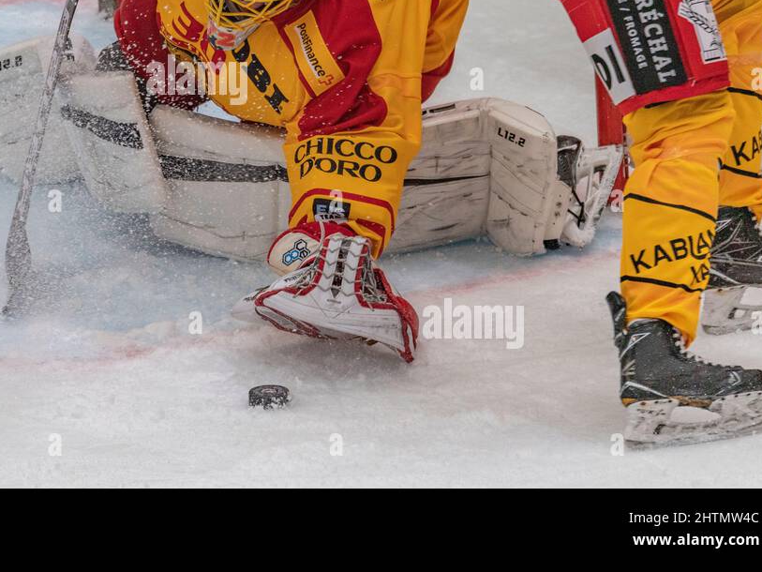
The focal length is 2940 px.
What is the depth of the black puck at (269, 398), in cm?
438.3
